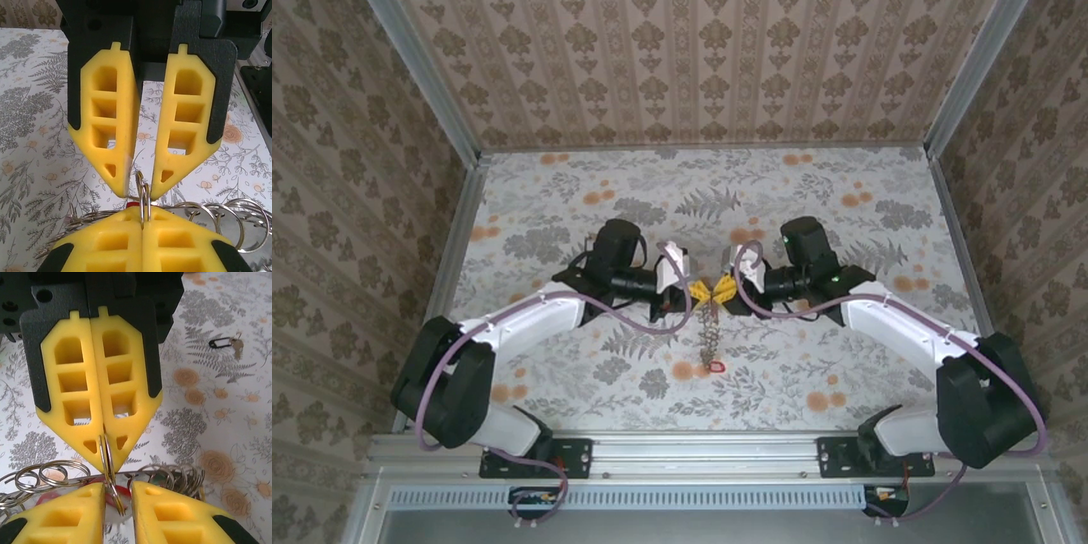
Prompt: Can you tell me how I should move the hand, sideways, vertically and forward or back, to get to the black tag at x=227, y=343, in m? Round it. Digits only. Use signs: + is right and up and forward.
Response: 0.20, 0.01, 0.33

